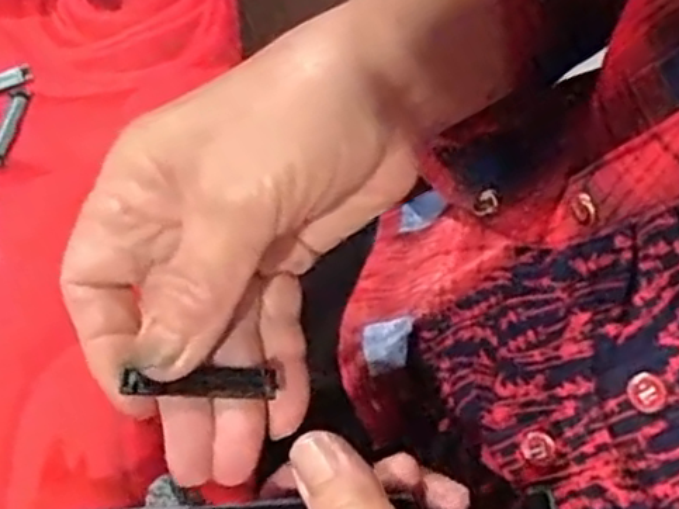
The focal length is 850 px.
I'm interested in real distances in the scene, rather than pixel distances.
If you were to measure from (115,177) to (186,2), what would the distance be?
23.2cm

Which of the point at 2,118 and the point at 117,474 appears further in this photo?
the point at 2,118

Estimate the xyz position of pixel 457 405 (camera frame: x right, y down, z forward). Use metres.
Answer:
(0.047, 0.060, 0.339)

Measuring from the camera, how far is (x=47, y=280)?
1.237 ft

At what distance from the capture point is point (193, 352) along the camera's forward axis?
0.819 feet

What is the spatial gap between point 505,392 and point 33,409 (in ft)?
0.629

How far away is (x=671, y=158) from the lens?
9.26 inches

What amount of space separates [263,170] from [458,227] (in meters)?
0.141

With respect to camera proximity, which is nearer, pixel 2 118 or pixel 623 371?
pixel 623 371

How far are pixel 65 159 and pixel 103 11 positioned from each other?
8.9 centimetres

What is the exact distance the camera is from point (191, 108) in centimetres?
24.3

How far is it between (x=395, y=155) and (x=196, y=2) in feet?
0.799

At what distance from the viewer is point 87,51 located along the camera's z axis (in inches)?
16.93

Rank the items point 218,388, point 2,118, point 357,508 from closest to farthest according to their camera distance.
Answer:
point 357,508 < point 218,388 < point 2,118

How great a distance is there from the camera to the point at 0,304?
37.5 cm

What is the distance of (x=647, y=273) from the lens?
0.874 feet

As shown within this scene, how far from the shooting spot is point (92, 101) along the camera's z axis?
1.363 feet

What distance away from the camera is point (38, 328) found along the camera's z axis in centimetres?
36.6

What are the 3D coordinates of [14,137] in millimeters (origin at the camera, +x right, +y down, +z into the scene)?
(-156, -57, 410)

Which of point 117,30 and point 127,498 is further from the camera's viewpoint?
point 117,30

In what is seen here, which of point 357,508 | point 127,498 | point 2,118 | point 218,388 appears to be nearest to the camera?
point 357,508

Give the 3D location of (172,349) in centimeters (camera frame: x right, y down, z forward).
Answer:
(-4.9, 2.8, 25.0)

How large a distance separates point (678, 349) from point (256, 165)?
5.70 inches
